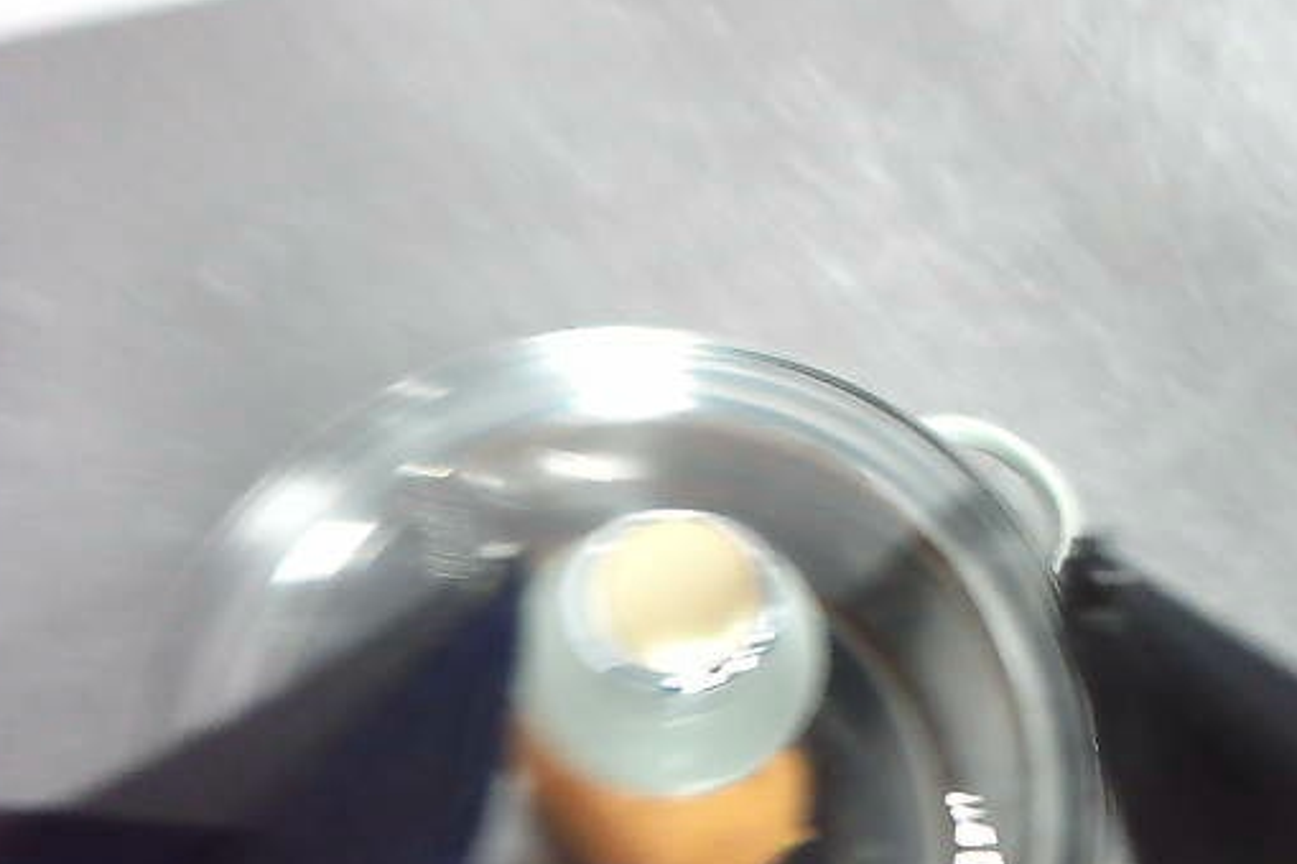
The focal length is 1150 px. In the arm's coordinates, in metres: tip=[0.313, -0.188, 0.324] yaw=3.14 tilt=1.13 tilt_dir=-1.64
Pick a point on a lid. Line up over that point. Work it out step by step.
Lid: at (946, 740)
Going straight down, the gripper lands: below the image
Gap right in the image ≈ 0.081 m
Gap up in the image ≈ 0.099 m
Image right, in the arm's axes = (cos(yaw), sin(yaw)) = (cos(3.14), sin(3.14)) = (-1.000, 0.002)
Image up, in the arm's axes = (-sin(yaw), cos(yaw)) = (-0.002, -1.000)
Move = gap right × image right + gap up × image up = 0.081 × (-1.000, 0.002) + 0.099 × (-0.002, -1.000) = (-0.081, -0.099) m
Target = tip + move = (0.313, -0.188) + (-0.081, -0.099) = (0.232, -0.287) m
Length of the move = √((-0.081)² + (-0.099)²) = 0.128 m
Already lined up (within 0.02 m)? 0.128 ≥ 0.02, so no
